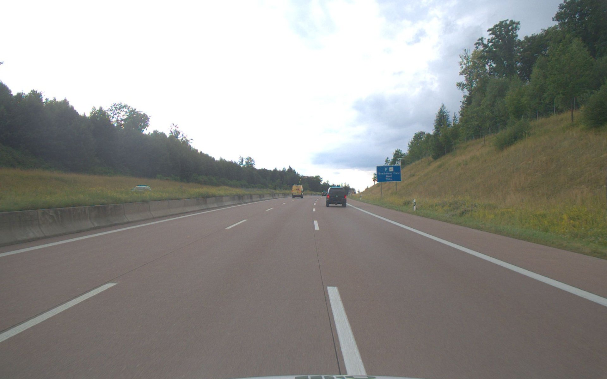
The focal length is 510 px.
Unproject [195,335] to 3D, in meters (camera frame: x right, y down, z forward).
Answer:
(-1.17, 1.48, 5.30)

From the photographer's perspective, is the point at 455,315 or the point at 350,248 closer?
the point at 455,315

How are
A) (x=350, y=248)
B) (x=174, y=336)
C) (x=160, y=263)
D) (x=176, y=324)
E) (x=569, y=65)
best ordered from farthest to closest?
(x=569, y=65) → (x=350, y=248) → (x=160, y=263) → (x=176, y=324) → (x=174, y=336)

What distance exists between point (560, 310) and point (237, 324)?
4163 mm

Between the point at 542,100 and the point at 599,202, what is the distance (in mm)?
51553

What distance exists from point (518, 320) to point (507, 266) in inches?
185

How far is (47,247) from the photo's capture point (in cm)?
1277

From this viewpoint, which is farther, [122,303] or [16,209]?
[16,209]

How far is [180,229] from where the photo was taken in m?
18.8

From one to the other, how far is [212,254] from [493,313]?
697cm

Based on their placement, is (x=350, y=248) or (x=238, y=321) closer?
(x=238, y=321)

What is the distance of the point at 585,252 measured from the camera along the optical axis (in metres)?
13.2

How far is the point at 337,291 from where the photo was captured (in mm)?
7694

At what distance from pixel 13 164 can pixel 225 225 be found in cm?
7131

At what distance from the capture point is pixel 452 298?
23.9ft

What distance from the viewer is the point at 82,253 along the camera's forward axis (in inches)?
465

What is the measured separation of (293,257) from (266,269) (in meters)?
1.85

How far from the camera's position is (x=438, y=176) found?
66.3 meters

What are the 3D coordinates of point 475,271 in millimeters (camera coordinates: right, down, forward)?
(3211, 1561, 9817)

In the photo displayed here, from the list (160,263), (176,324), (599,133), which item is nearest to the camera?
(176,324)

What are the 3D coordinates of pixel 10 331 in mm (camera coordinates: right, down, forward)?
(-3116, 1445, 5348)

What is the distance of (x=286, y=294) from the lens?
292 inches

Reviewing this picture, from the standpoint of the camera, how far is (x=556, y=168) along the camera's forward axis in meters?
34.0
